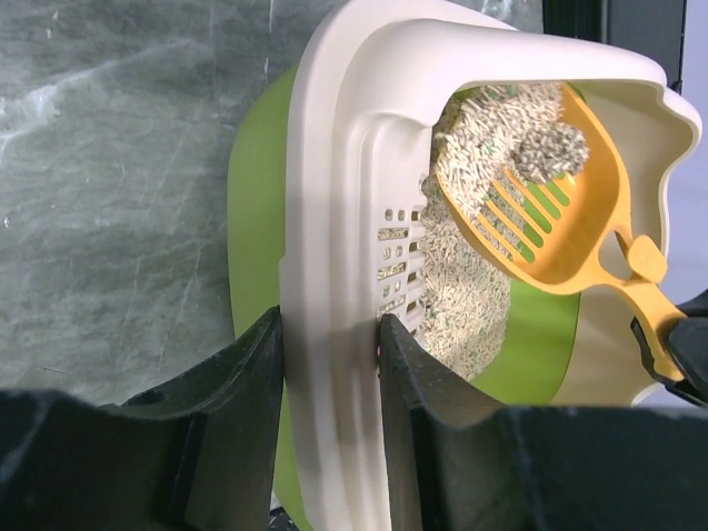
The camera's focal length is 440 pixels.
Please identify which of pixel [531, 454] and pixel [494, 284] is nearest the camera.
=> pixel [531, 454]
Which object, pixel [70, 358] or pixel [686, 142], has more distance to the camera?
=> pixel [686, 142]
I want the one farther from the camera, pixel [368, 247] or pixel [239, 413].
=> pixel [368, 247]
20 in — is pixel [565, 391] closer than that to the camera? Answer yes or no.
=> Yes.
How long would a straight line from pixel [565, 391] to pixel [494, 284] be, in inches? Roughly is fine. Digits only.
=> 5
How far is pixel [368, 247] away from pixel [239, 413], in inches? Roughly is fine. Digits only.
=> 3
